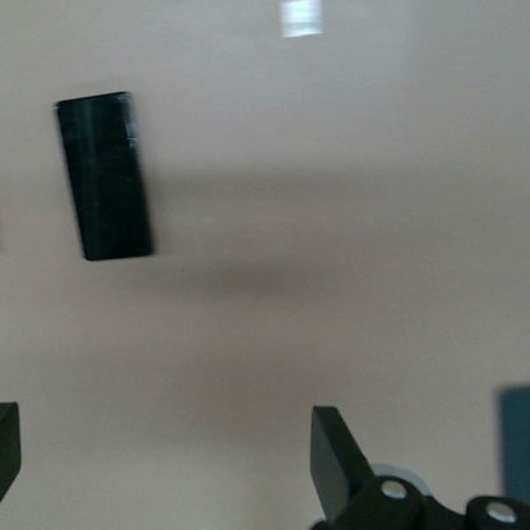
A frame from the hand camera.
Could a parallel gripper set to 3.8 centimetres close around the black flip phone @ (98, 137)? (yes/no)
No
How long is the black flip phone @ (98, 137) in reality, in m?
0.154 metres
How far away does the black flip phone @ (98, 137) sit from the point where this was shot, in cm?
46.0 centimetres
